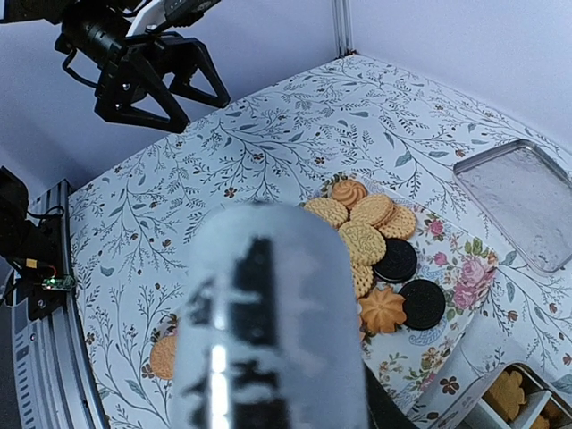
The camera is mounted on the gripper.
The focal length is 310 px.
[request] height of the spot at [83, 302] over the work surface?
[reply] 0.0 centimeters
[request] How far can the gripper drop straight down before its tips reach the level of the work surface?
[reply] 15.7 centimeters
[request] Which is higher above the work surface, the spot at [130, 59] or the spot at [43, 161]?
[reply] the spot at [130, 59]
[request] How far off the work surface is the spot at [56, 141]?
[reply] 7.8 centimeters
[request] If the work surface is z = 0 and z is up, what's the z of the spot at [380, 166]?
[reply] 0.0 centimeters
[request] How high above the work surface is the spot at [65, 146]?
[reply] 5.9 centimeters
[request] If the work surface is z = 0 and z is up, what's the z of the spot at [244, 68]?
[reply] 3.1 centimeters
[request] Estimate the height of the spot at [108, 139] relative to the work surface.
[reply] 2.3 centimeters
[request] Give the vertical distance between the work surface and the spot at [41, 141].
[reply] 9.6 centimeters
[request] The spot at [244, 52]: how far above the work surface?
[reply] 6.6 centimeters
